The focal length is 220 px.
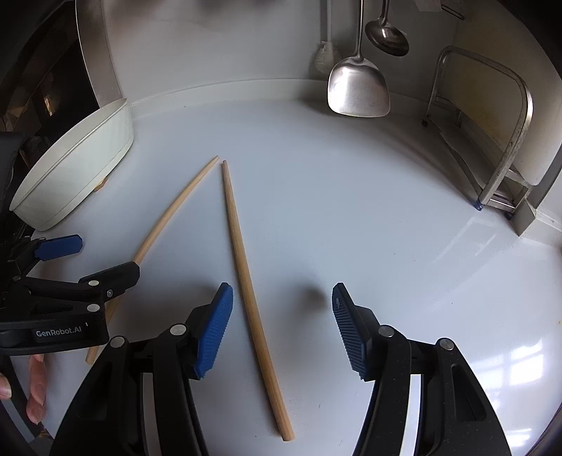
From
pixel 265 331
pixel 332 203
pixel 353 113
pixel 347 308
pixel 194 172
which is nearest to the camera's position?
pixel 347 308

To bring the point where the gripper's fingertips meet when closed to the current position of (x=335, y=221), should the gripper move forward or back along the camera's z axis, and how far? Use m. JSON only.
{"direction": "forward", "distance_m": 0.036}

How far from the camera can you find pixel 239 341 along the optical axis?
116 mm

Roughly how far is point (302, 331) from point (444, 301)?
0.11 metres

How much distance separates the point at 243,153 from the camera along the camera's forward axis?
0.742 ft

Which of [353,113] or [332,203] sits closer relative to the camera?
[332,203]

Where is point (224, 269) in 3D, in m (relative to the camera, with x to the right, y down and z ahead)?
(-0.040, 0.021, 0.144)

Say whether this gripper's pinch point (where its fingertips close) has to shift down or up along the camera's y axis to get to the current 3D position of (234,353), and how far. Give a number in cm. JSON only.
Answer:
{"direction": "down", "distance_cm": 3.1}

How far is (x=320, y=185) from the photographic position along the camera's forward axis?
0.621ft

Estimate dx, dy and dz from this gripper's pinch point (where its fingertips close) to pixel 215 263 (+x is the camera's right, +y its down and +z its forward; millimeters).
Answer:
(-48, -19, 18)

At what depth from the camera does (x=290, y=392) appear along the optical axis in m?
0.10

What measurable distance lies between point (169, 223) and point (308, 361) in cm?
15.3

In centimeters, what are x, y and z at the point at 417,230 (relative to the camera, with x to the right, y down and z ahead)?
(11.3, -0.7, 15.7)

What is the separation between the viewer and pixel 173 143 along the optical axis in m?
0.26

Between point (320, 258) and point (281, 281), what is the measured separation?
32 millimetres

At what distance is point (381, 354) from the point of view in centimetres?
6.7

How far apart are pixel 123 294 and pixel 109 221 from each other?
10.0 cm

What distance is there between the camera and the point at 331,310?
125mm

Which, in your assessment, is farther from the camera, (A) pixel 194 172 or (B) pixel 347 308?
(A) pixel 194 172

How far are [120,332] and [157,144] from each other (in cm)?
26.9

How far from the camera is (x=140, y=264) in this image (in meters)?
0.15

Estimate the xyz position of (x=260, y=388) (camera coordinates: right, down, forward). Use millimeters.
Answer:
(-12, 83, 99)

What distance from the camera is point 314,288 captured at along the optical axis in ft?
0.44

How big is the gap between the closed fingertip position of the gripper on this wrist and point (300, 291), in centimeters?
1.2

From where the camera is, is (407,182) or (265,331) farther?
(407,182)

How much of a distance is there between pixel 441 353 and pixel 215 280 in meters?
0.14

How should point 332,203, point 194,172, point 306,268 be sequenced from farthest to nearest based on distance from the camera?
point 194,172
point 332,203
point 306,268
